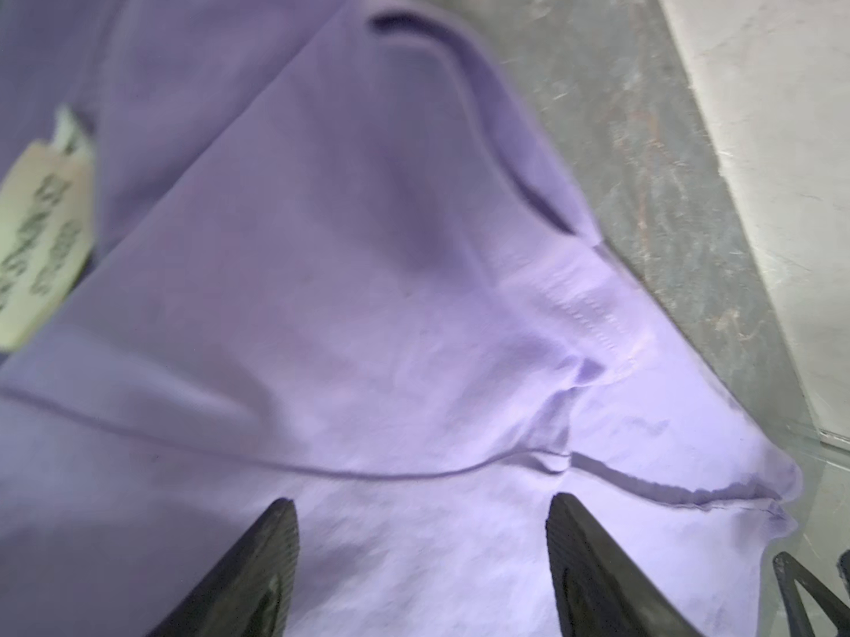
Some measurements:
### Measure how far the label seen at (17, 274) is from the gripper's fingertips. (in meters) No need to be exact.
Approx. 0.10 meters

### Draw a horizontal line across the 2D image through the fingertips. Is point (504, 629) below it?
Yes

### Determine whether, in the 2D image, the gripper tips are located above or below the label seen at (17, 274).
Below

